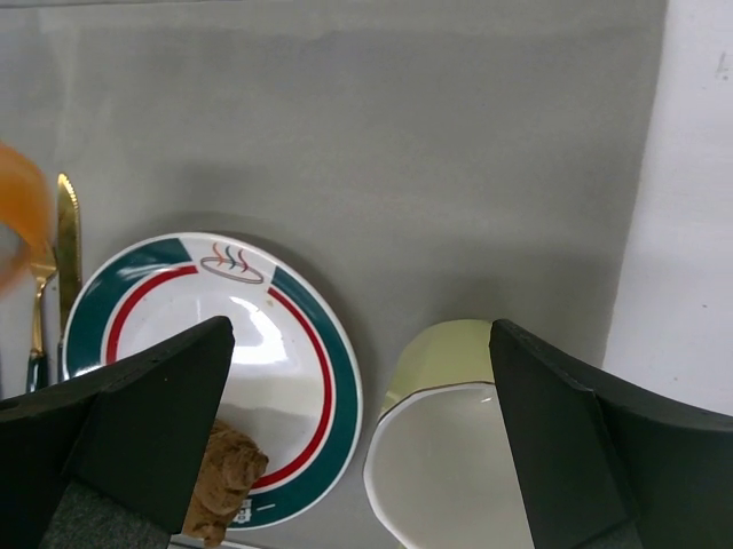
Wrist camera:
Query: Camera distance of the pale green cup at (458,459)?
[A] 75.5 cm
[B] 21.5 cm
[C] 40.3 cm
Result: [B]
Query: Pixel (646,507) or the white plate at (335,376), which one's closer?
[A] pixel (646,507)
[B] the white plate at (335,376)
Result: [A]
Query: please estimate depth for the dark brown croissant-like bread at (223,486)
[A] 24.6 cm
[B] 46.2 cm
[C] 13.1 cm
[D] 86.6 cm
Result: [A]
Query: Now find how far the dark brown croissant-like bread at (223,486) is from the white plate at (335,376).
[A] 8.5 cm
[B] 4.4 cm
Result: [A]
